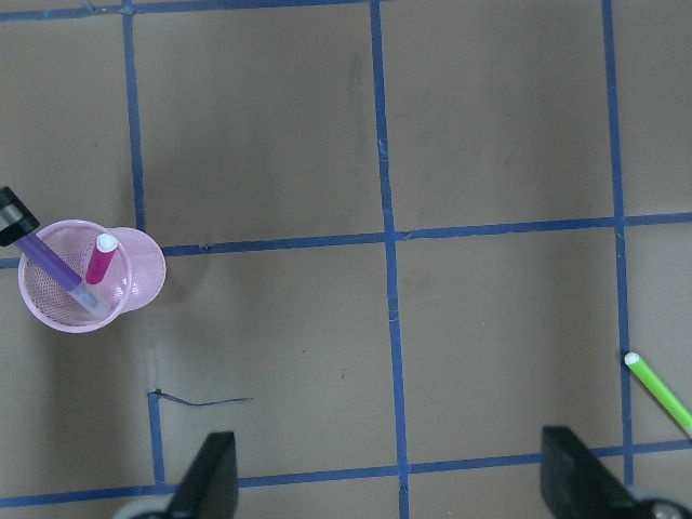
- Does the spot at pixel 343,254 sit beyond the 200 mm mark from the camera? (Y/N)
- Y
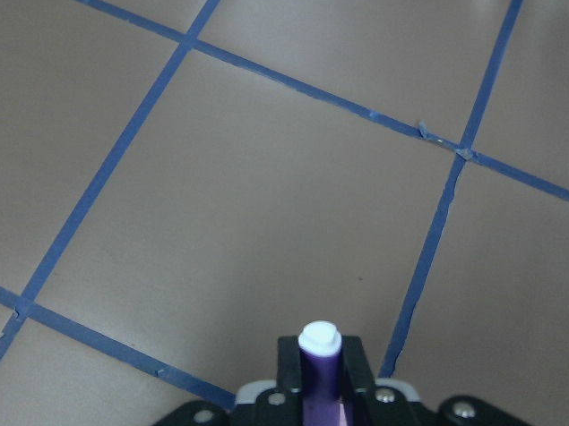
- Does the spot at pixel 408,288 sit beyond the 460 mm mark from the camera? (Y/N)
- N
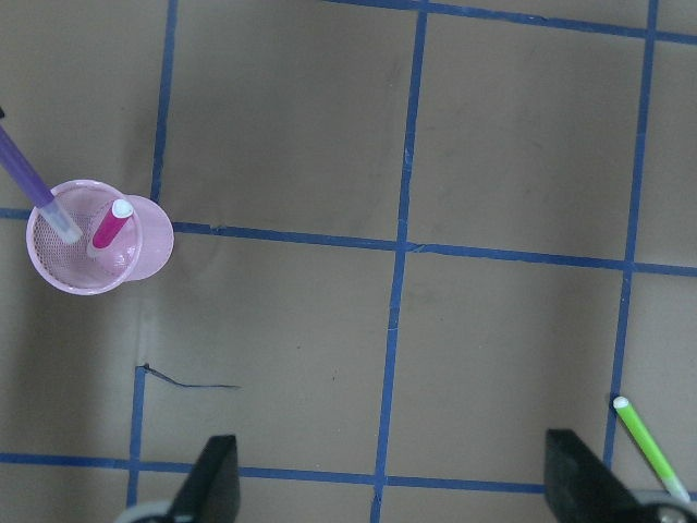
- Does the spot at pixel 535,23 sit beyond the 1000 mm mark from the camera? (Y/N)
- N
